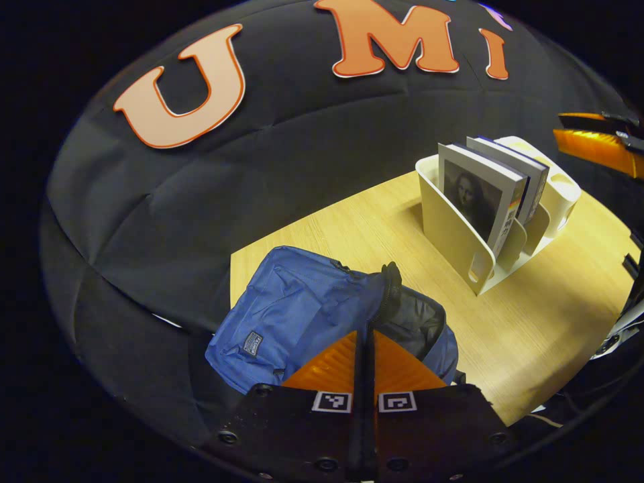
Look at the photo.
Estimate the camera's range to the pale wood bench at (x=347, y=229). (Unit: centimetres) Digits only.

56.4

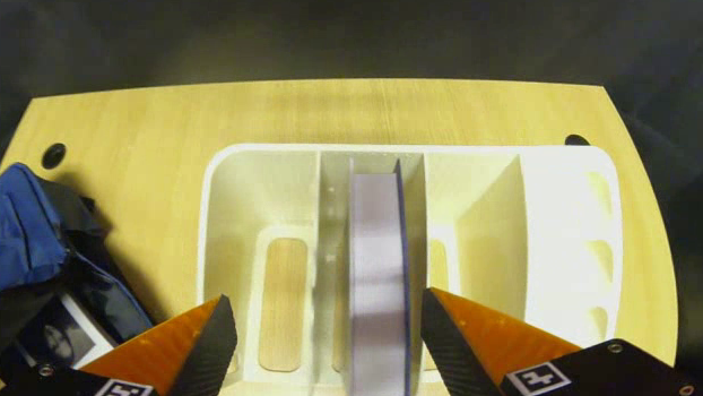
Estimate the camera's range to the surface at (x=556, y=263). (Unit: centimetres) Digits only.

26.5

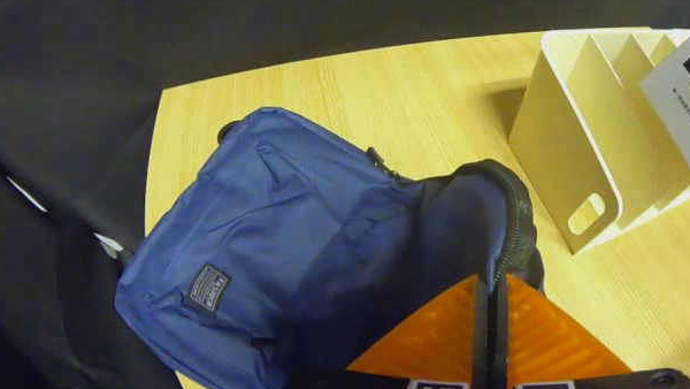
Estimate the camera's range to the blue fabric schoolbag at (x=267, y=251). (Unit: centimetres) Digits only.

35.0

